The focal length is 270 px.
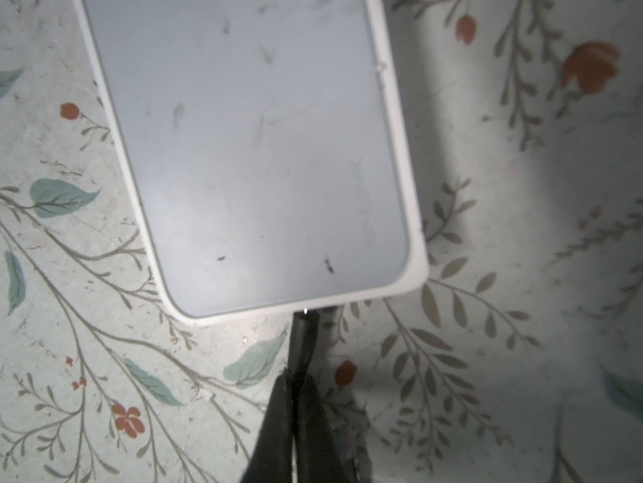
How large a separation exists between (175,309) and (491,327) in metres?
0.092

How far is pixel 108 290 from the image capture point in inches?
3.91

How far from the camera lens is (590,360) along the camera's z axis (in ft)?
0.283

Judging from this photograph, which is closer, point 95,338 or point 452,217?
point 452,217

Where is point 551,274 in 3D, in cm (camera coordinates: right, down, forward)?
(6.3, 0.8, 8.3)

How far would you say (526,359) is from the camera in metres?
0.088

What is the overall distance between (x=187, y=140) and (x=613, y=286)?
4.71 inches

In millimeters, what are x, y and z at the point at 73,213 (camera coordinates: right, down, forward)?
(-94, -10, 95)

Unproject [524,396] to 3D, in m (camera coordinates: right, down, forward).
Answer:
(0.060, 0.044, 0.090)

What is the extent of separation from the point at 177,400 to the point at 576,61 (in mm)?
159

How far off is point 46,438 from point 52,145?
0.408 feet

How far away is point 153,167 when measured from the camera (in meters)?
0.070

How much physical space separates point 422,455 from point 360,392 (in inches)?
1.11

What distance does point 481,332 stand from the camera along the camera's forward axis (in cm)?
8.8

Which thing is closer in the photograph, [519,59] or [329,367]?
[519,59]

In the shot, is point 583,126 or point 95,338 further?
point 95,338

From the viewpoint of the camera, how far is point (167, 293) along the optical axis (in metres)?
0.073

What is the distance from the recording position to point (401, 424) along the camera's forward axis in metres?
0.096

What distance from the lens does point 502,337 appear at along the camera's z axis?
8.7 centimetres

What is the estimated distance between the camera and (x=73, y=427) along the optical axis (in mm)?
113

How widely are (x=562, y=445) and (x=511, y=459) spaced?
15 mm
